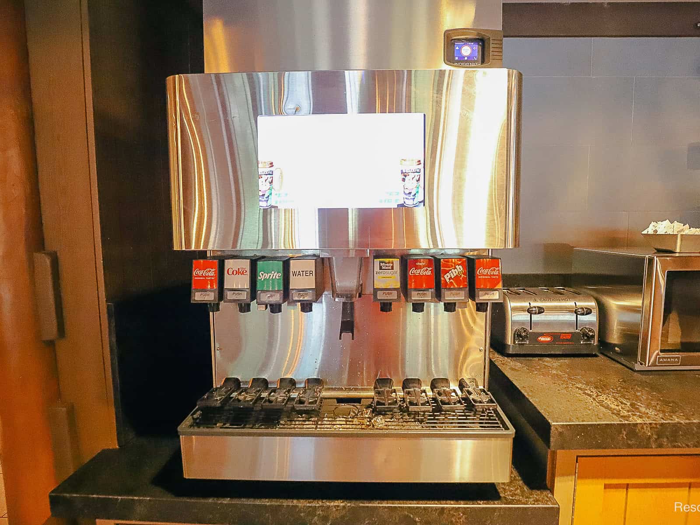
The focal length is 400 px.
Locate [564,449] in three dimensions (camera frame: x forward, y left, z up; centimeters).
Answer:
(86, -46, -40)

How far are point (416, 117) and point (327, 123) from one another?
205mm

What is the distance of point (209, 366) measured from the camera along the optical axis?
4.73ft

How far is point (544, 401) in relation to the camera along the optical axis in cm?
95

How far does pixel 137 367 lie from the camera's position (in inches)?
42.6

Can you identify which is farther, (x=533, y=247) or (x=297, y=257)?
(x=533, y=247)

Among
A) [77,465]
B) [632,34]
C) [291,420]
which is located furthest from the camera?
[632,34]

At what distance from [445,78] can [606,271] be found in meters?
0.82

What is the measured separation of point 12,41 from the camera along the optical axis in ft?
3.12

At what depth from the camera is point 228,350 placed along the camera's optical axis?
1.08 meters

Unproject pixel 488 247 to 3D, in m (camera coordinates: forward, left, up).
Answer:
(0.93, -0.32, 0.03)

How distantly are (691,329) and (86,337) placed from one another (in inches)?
64.0

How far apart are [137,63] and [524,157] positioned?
1.36 metres

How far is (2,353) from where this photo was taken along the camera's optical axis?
3.18 feet

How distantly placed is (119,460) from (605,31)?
6.98 feet

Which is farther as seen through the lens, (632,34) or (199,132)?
(632,34)

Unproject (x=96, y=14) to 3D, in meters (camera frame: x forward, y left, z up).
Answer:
(0.98, 0.60, 0.59)

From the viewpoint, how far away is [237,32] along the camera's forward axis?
3.31ft

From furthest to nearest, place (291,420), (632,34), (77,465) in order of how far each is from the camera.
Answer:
(632,34) > (77,465) > (291,420)

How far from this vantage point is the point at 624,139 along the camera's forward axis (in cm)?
156

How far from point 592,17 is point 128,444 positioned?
211 cm

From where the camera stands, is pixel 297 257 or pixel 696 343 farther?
pixel 696 343

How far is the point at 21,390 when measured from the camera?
99 cm
